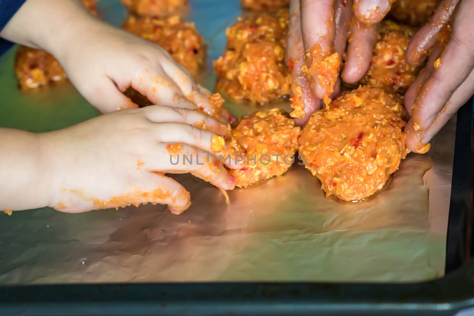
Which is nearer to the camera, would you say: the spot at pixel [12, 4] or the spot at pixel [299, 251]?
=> spot at pixel [299, 251]
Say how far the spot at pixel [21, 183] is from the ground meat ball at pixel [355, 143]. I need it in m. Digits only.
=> 0.178
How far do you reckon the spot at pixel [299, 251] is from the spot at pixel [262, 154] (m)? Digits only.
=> 0.060
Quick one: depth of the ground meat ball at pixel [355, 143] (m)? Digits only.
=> 0.372
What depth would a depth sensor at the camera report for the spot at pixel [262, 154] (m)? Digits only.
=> 0.383
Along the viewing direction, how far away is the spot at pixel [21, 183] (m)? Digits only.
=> 0.353
